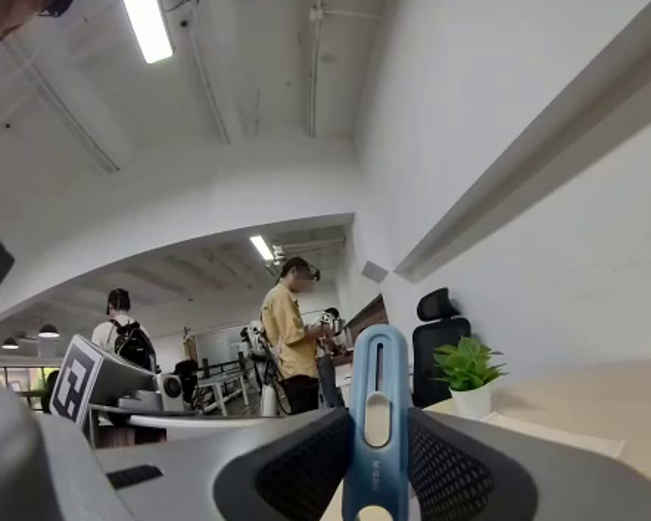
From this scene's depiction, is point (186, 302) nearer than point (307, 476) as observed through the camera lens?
No

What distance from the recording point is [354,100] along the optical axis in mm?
2046

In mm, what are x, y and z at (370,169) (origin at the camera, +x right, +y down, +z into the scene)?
(393, -859, 2024)

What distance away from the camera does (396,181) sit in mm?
1482

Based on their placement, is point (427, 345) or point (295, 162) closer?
point (427, 345)

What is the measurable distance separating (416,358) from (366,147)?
192.6 centimetres

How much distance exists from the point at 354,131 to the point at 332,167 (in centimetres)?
56.2

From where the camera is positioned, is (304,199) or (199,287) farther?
(199,287)

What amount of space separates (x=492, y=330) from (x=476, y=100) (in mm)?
1023

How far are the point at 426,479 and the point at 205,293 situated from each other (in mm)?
6669

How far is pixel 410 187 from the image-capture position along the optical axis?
129.4 centimetres

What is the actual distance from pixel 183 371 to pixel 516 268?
375.3 centimetres

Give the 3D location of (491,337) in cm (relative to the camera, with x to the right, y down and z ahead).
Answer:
(81.9, 37.4, 86.5)

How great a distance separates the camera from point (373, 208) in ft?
6.83

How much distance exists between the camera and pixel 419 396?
1.18m

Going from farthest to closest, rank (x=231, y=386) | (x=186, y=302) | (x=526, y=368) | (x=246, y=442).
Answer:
(x=186, y=302), (x=231, y=386), (x=526, y=368), (x=246, y=442)

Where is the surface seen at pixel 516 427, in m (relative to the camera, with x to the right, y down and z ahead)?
(0.291, 0.261, 0.206)

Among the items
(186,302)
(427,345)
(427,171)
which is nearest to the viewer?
(427,171)

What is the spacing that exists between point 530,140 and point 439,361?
75.6 cm

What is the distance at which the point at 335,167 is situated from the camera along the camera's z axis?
229.5 cm

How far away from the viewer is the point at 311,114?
2149 millimetres

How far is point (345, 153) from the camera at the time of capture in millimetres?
2375

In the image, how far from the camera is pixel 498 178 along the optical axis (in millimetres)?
695
